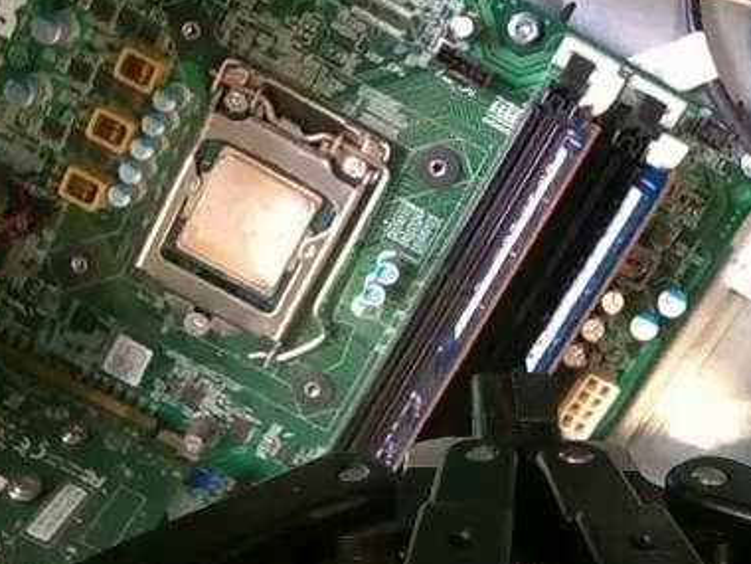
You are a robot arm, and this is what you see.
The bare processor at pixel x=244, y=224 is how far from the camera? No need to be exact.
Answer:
The distance between the lens and the bare processor at pixel x=244, y=224 is 213 millimeters.
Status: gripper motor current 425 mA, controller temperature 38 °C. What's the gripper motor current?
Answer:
The gripper motor current is 425 mA.
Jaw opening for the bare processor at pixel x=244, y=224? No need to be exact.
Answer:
In reality, the bare processor at pixel x=244, y=224 is 32 millimeters wide.
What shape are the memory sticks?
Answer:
They are long, thin and straight.
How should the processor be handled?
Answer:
Gently, by its edges only.
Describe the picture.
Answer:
A black gripper is held over a green computer circuit board with a processor in its socket and two memory sticks in slots.
